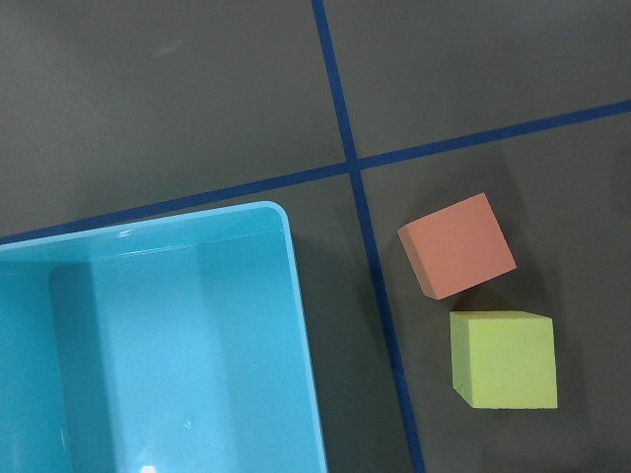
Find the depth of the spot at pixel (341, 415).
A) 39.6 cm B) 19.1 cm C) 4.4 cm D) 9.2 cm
A
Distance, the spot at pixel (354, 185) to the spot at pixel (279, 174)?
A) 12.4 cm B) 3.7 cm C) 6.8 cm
C
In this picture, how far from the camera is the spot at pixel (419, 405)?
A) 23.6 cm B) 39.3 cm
B
